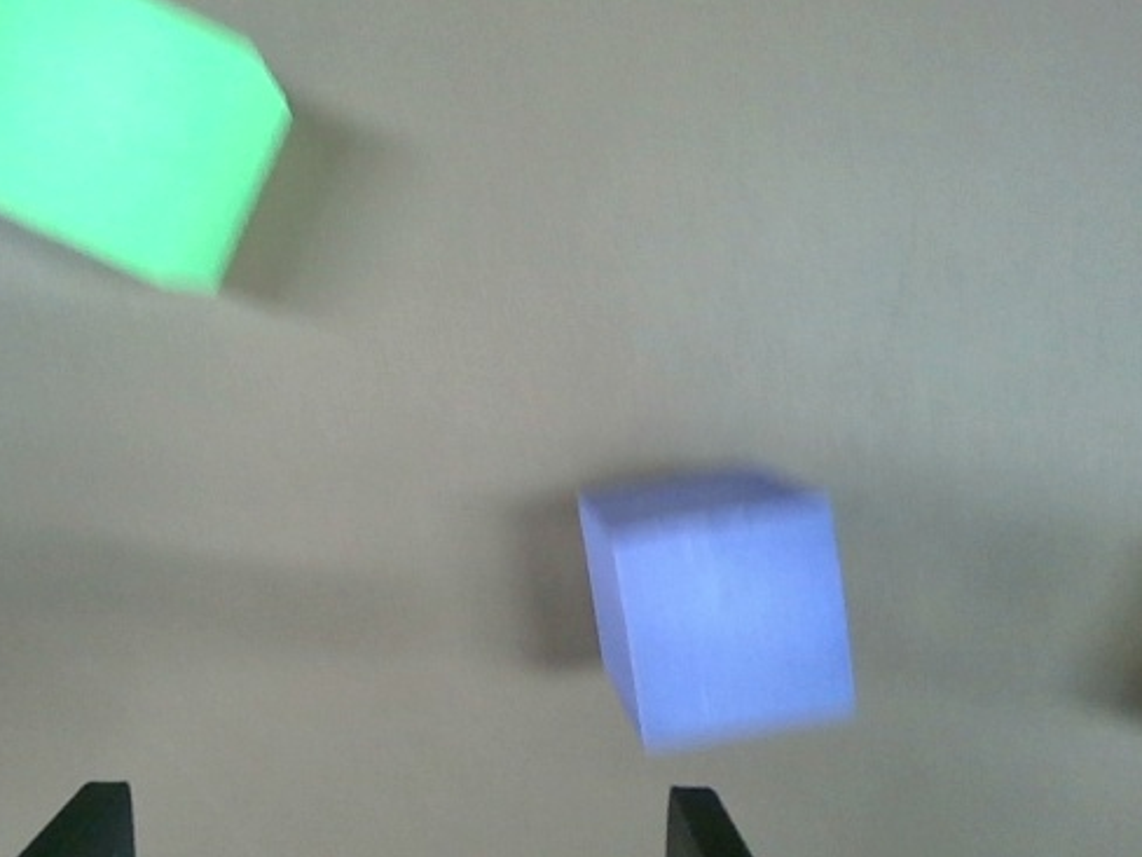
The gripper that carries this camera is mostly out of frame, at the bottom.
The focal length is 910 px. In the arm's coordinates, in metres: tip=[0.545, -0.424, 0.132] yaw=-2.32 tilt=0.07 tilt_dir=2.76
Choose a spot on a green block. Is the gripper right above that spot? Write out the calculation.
Green block: at (108, 120)
Spot straight below the gripper: (414, 618)
Gap right in the picture ≈ -0.067 m
Gap up in the picture ≈ 0.144 m
Picture right, in the arm's axes = (cos(yaw), sin(yaw)) = (cos(-2.32), sin(-2.32)) = (-0.681, -0.732)
Picture up, in the arm's axes = (-sin(yaw), cos(yaw)) = (0.732, -0.681)
Move = gap right · picture right + gap up · picture up = -0.067 · (-0.681, -0.732) + 0.144 · (0.732, -0.681) = (0.151, -0.049) m
New position = tip + move = (0.545, -0.424) + (0.151, -0.049) = (0.696, -0.473) m
Distance to move = √(0.151² + (-0.049)²) = 0.159 m
Lined up (within 0.02 m)? 0.159 ≥ 0.02, so no
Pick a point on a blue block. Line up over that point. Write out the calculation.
Blue block: at (717, 584)
Spot straight below the gripper: (414, 618)
Gap right in the picture ≈ 0.082 m
Gap up in the picture ≈ 0.025 m
Picture right, in the arm's axes = (cos(yaw), sin(yaw)) = (cos(-2.32), sin(-2.32)) = (-0.681, -0.732)
Picture up, in the arm's axes = (-sin(yaw), cos(yaw)) = (0.732, -0.681)
Move = gap right · picture right + gap up · picture up = 0.082 · (-0.681, -0.732) + 0.025 · (0.732, -0.681) = (-0.038, -0.077) m
New position = tip + move = (0.545, -0.424) + (-0.038, -0.077) = (0.507, -0.501) m
Distance to move = √((-0.038)² + (-0.077)²) = 0.086 m
Already lined up (within 0.02 m)? 0.086 ≥ 0.02, so no
